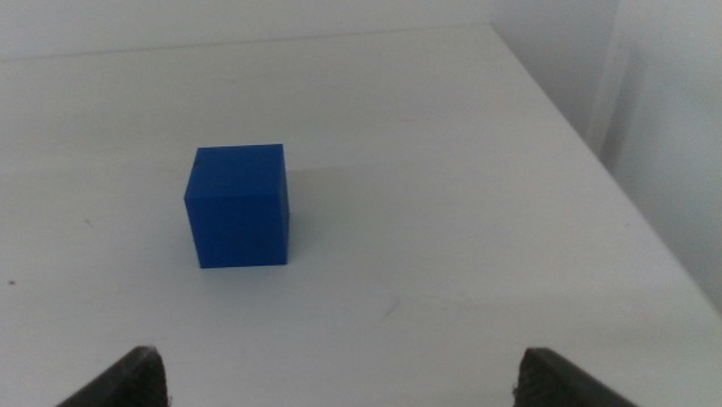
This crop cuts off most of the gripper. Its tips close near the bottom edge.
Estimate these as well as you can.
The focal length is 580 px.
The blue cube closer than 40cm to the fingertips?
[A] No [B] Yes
B
